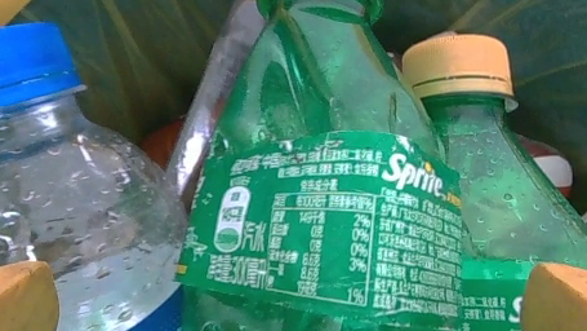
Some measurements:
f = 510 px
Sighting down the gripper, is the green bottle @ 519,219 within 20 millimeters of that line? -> no
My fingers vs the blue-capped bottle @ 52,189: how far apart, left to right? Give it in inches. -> It comes to 2.1 inches left.
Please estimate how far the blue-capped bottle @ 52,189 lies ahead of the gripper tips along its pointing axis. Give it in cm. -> Still 2.2 centimeters.
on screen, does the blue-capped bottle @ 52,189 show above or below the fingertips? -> The blue-capped bottle @ 52,189 appears above the fingertips in the photo.
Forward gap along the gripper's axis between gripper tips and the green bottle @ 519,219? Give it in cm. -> Looks like 2.2 centimeters.
